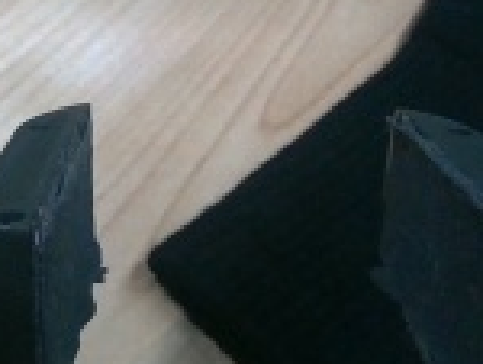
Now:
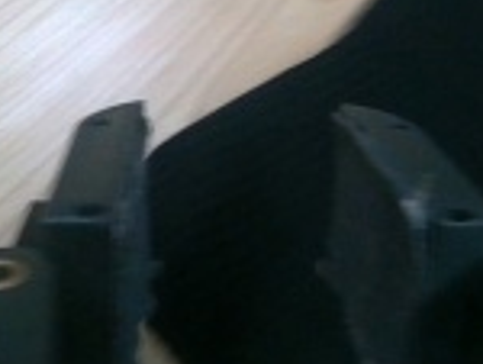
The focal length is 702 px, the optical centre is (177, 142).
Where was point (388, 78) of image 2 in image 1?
[460, 65]
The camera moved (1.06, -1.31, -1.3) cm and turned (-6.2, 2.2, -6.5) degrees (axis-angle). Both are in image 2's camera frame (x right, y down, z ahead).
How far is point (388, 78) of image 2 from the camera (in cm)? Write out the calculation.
Same point in image 1: (460, 65)
Lens distortion: small
Without the rotation = (460, 65) rotated by (6.2, -2.2, 6.5) degrees = (444, 20)
Parallax in y = 20 - 78 = -58 px
Pixels from centre = 20 - 142 = -122 px
Depth = (focal length * move down - pixels from centre * move ahead) / parallax = (702 * (-1.31) - (-122) * (-1.3)) / (-58) = (-919.62 - 158.6) / (-58) = -1078.22 / (-58) = 18.6 cm
